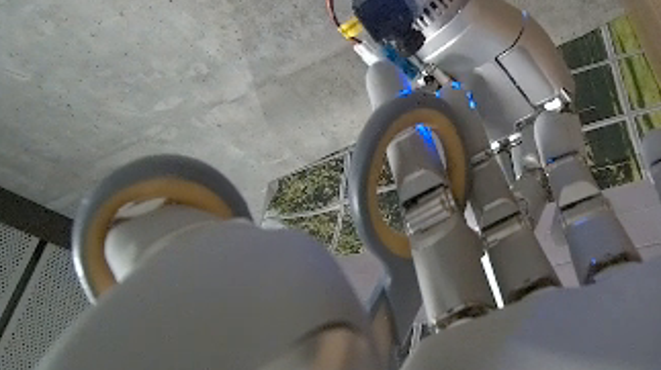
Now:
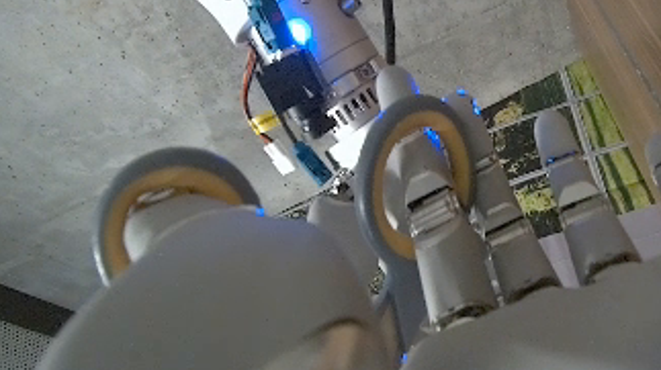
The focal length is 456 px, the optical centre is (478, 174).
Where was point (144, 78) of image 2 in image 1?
[190, 23]
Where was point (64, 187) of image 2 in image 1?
[117, 126]
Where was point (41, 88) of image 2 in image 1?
[95, 30]
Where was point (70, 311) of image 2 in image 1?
hidden
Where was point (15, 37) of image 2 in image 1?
out of view
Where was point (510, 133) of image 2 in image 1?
hidden
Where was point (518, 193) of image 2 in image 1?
hidden
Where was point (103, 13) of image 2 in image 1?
out of view
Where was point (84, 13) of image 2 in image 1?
out of view
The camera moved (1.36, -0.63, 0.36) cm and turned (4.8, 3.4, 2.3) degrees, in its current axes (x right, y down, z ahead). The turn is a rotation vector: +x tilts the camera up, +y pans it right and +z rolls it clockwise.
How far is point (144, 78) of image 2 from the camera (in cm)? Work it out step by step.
In image 1: (190, 23)
Lens distortion: small, but non-square pixels can throw off triangulation
Depth by eye ≈ 84.9 cm
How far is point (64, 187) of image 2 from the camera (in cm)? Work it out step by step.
In image 1: (117, 126)
Lens distortion: small
Without the rotation = (117, 126) rotated by (-4.8, -3.4, -2.3) degrees = (71, 179)
Disparity in y = 179 − 187 = -8 px, too small to triangulate
Depth by eye ≈ 98.5 cm
